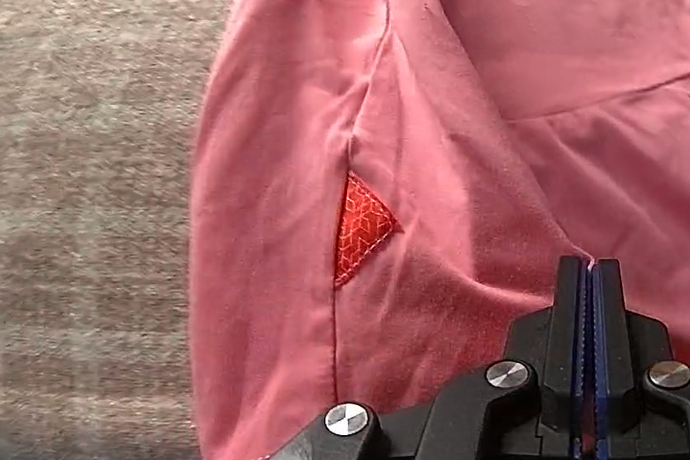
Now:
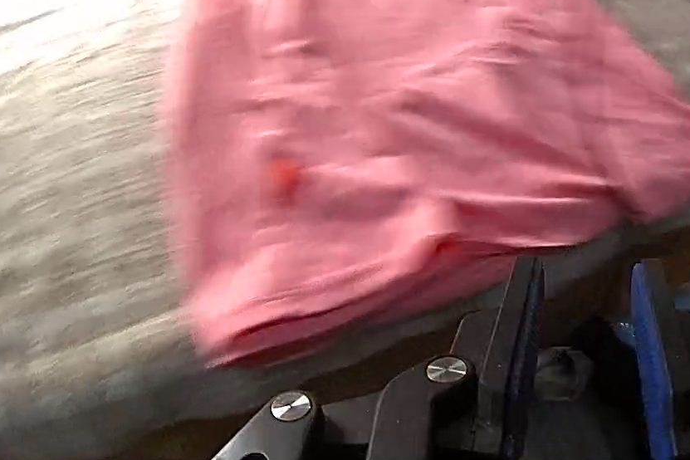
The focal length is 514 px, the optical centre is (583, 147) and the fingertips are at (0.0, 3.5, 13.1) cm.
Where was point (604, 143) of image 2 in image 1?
out of view
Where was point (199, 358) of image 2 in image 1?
out of view
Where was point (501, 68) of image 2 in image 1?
out of view
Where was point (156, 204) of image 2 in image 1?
[177, 211]
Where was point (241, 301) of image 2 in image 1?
[274, 421]
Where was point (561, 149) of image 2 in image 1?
out of view
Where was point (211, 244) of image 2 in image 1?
[243, 310]
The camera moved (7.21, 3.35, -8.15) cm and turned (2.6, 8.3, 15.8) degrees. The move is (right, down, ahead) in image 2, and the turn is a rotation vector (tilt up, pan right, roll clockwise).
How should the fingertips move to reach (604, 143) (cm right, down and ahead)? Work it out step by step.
Same point in image 1: out of view, so can't triangulate
Estimated depth ≈ 31.1 cm
Right of the camera = (x - centre x) · depth / focal length = (604 - 583) · 31.1 / 514 = 1.3 cm
Down from the camera = (y - centre y) · depth / focal length = (143 - 147) · 31.1 / 514 = -0.2 cm
From the fingertips = (right, down, depth) - fingertips = (1.3, -0.2, 31.1) - (0.0, 3.5, 13.1) = (1.3, -3.7, 18.0) cm
Between the fingers? no
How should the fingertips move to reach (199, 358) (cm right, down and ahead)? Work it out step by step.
Same point in image 1: out of view, so can't triangulate
Estimated depth ≈ 15.0 cm
Right of the camera ≈ -15.4 cm
Down from the camera ≈ 8.5 cm
From the fingertips = (right, down, depth) - fingertips = (-15.4, 8.5, 15.0) - (0.0, 3.5, 13.1) = (-15.4, 5.0, 1.9) cm
Between the fingers? no
